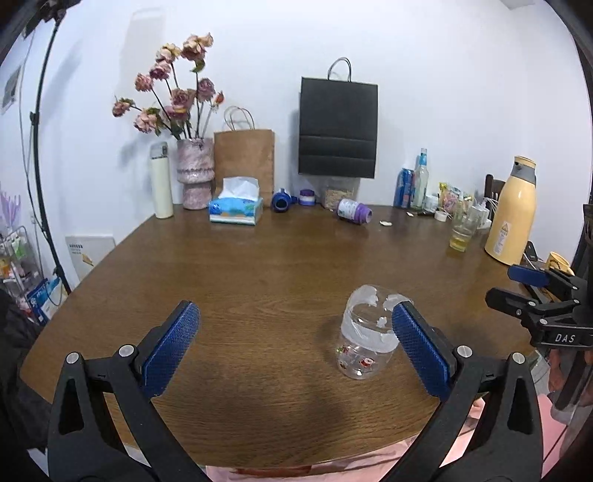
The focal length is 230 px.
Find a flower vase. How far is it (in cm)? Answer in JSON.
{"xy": [194, 153], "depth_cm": 62.7}
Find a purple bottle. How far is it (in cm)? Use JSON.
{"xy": [353, 211], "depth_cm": 62.9}
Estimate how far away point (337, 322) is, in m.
0.293
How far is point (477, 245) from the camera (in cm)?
56.3
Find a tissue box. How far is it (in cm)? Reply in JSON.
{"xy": [223, 210], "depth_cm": 58.9}
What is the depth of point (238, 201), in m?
0.598
